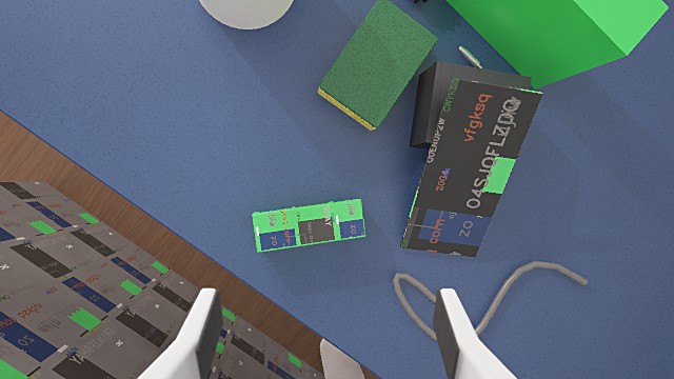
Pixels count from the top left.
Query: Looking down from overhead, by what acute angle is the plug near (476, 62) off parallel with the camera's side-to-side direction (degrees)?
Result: About 42°
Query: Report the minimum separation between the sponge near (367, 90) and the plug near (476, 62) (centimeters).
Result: About 2.7 cm
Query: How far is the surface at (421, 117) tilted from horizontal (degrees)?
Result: About 90°
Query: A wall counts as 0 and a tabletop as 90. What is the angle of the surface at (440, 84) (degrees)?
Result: About 90°
